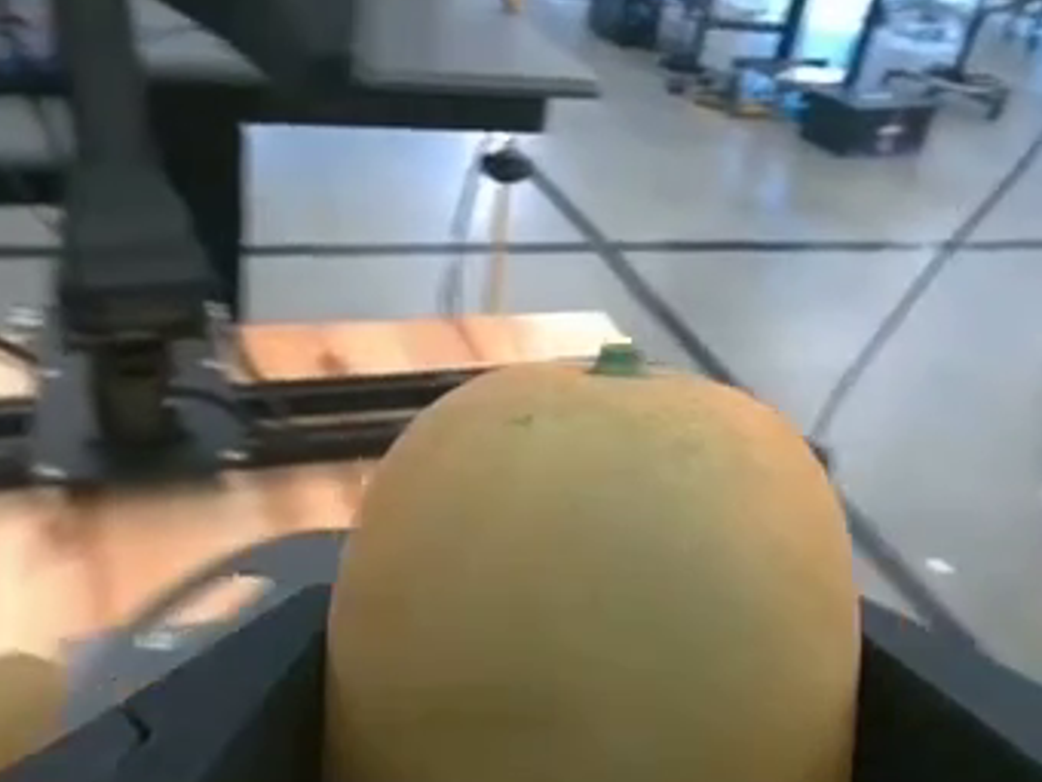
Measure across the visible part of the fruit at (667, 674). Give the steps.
Actual span ≈ 4.5 cm
Endpoints: (329, 674), (856, 674)
Apparent span = 856 - 329 = 527 px
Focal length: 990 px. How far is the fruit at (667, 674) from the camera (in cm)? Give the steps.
Depth = focal length × actual span / apparent span = 990 × 4.5 / 527 = 8.5 cm
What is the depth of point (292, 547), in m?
0.254
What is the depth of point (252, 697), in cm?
7.6
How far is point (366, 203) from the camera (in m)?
3.149
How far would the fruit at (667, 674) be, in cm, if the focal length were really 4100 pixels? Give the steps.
Depth = focal length × actual span / apparent span = 4100 × 4.5 / 527 = 35.0 cm
